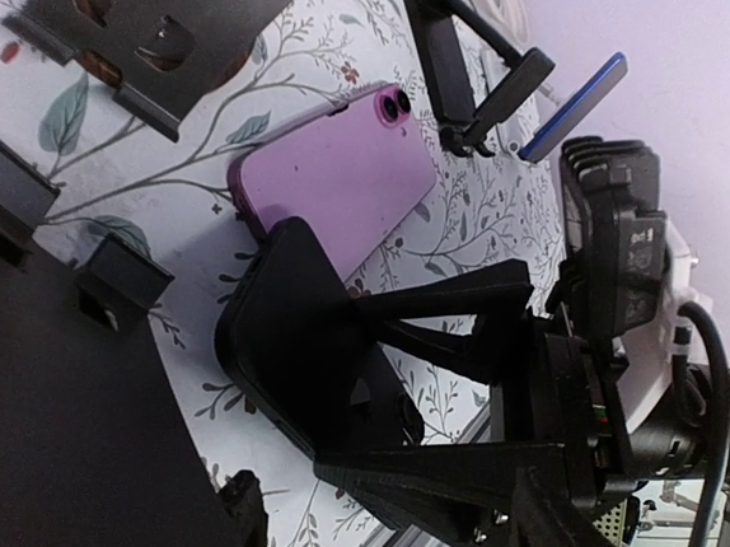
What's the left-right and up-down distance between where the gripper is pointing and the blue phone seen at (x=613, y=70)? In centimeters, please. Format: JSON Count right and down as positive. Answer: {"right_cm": 20, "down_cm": -11}
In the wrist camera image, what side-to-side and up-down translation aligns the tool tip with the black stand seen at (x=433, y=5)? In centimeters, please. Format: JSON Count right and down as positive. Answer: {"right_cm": 3, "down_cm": -15}
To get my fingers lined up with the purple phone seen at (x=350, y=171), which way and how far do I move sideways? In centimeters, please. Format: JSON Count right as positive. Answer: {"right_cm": -2}
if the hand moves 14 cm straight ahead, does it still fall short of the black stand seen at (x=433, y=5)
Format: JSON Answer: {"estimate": true}
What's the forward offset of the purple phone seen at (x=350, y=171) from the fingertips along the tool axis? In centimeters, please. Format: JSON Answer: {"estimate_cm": 14}
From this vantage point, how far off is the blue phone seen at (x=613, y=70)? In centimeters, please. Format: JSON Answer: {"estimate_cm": 33}
